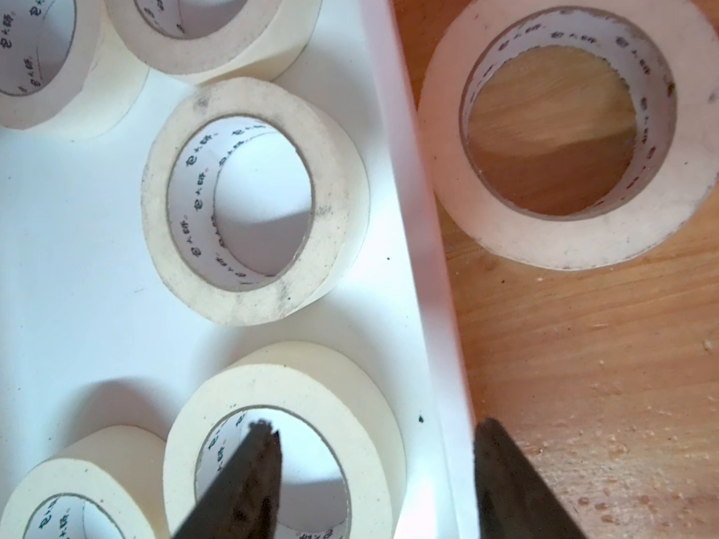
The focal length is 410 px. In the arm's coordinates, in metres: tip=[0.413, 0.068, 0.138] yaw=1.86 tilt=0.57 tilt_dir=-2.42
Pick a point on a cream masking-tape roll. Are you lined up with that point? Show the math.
Cream masking-tape roll: at (593, 6)
Where the gripper would land: (439, 329)
Gap right in the picture ≈ 0.066 m
Gap up in the picture ≈ 0.130 m
Picture right, in the arm's axes = (cos(yaw), sin(yaw)) = (cos(1.86), sin(1.86)) = (-0.285, 0.958)
Picture up, in the arm's axes = (-sin(yaw), cos(yaw)) = (-0.958, -0.285)
Move = gap right × picture right + gap up × picture up = 0.066 × (-0.285, 0.958) + 0.130 × (-0.958, -0.285) = (-0.143, 0.026) m
Target = tip + move = (0.413, 0.068) + (-0.143, 0.026) = (0.270, 0.094) m
Distance to move = √((-0.143)² + 0.026²) = 0.145 m
Lined up (within 0.02 m)? 0.145 ≥ 0.02, so no
